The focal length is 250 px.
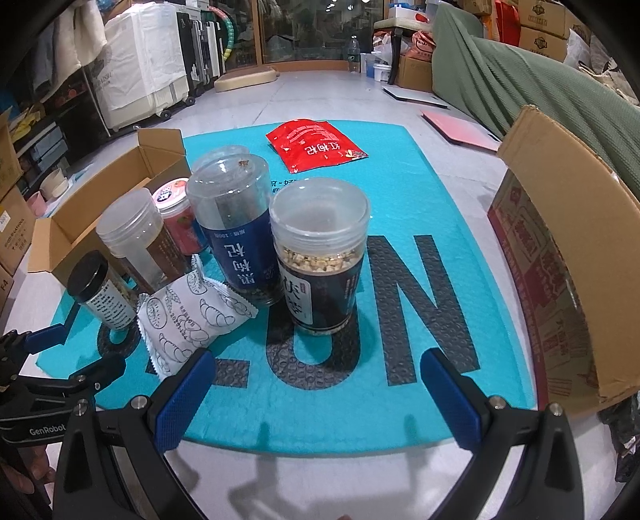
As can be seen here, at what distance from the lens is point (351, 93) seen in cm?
78.7

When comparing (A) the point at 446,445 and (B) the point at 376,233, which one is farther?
(B) the point at 376,233

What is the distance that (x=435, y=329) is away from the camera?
0.206 metres

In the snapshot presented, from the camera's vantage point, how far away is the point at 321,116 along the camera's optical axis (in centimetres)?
56.9

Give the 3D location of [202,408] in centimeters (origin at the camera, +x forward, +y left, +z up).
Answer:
(16.8, 9.6, -11.0)

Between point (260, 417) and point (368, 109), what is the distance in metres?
0.812

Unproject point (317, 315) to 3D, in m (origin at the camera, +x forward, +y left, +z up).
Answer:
(0.180, 0.000, -0.028)

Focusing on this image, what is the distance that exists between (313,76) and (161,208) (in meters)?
1.495

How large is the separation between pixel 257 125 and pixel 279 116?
82 millimetres

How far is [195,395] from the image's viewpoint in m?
0.082

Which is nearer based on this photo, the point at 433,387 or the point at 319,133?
the point at 433,387

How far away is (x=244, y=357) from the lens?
0.197 m

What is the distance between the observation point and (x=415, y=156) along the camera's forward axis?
39.1 cm

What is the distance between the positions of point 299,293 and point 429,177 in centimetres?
32.1

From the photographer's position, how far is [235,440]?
0.155m

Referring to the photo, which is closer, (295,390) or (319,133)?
(295,390)

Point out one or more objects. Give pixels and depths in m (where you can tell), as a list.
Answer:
- grain-filled jar [320,255]: 0.133 m
- blue-label jar [236,227]: 0.150 m
- red pouch [316,144]: 0.386 m
- larger printed cardboard box [560,248]
- black-lidded jar [100,292]
- pink-lidded jar [176,211]: 0.214 m

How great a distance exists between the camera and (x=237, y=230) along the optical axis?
5.96 inches
